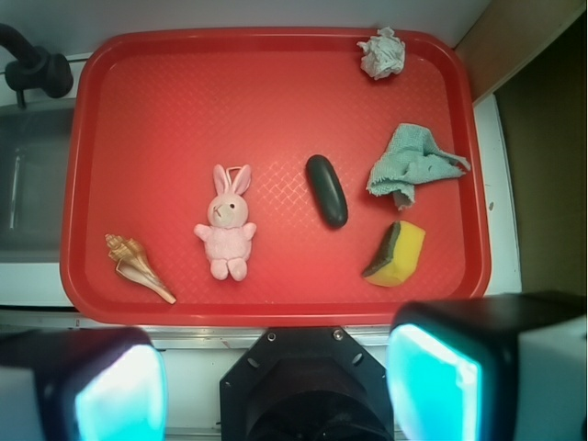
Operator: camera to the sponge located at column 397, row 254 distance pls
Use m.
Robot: 0.257
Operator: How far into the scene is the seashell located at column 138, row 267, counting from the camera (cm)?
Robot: 26.4
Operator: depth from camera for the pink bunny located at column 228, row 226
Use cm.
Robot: 26.0
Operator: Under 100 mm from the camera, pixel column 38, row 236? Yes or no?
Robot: No.
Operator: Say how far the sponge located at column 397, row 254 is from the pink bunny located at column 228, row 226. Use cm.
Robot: 14.6
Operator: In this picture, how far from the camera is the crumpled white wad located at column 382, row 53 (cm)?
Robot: 29.1
